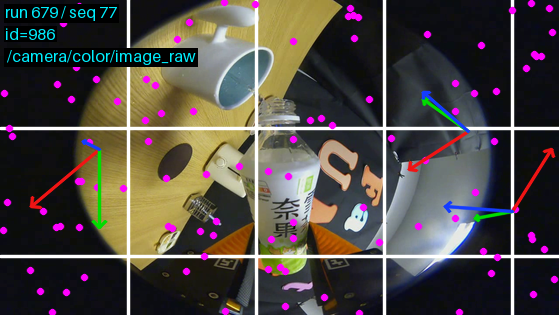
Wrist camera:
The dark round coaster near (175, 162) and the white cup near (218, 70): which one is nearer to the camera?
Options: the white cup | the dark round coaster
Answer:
the white cup
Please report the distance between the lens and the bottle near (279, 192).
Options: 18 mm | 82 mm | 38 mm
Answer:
82 mm
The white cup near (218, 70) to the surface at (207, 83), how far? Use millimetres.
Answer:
13 mm
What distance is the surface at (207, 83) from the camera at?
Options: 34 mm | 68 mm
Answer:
68 mm
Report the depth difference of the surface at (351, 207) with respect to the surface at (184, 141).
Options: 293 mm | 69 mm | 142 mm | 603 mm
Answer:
603 mm
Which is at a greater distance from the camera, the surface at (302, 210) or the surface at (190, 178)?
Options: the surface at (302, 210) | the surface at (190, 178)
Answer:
the surface at (190, 178)
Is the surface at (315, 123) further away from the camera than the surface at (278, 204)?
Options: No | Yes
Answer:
Yes
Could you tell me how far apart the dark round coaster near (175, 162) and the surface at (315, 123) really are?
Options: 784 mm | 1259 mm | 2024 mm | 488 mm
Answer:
784 mm
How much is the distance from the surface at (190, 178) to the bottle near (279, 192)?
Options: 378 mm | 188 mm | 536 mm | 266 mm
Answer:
378 mm
